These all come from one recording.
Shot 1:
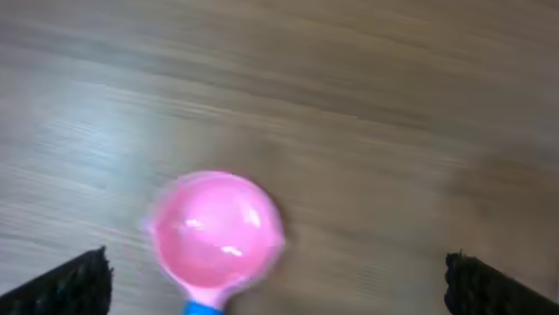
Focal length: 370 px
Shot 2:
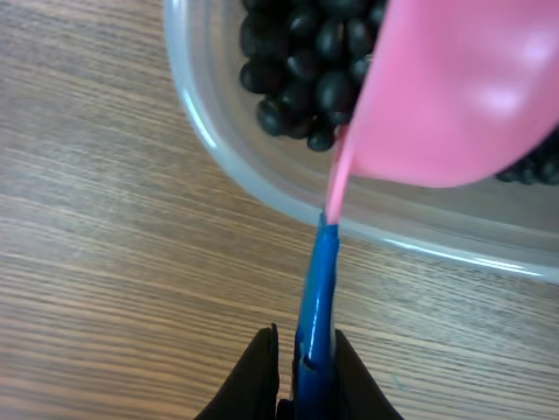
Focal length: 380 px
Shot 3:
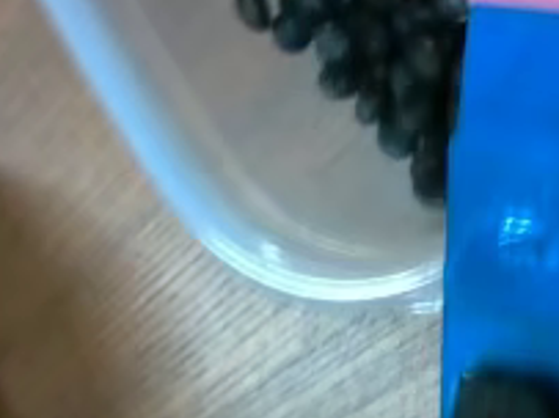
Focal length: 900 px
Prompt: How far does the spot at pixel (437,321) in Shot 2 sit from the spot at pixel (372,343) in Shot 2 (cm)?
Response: 4

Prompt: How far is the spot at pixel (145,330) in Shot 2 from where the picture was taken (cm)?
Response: 22

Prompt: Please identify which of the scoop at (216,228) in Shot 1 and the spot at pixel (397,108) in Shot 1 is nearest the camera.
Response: scoop at (216,228) in Shot 1

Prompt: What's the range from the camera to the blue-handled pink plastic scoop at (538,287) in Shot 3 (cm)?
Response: 9

